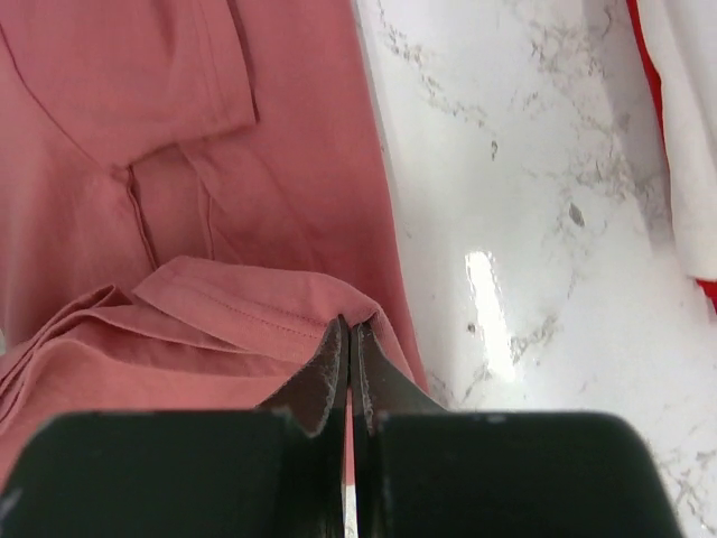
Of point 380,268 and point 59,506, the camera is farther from point 380,268.
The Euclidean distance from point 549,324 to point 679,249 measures 0.070 meters.
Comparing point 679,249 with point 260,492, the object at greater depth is point 679,249.
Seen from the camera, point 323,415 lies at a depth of 0.074 meters.
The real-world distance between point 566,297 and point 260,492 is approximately 0.235 meters.
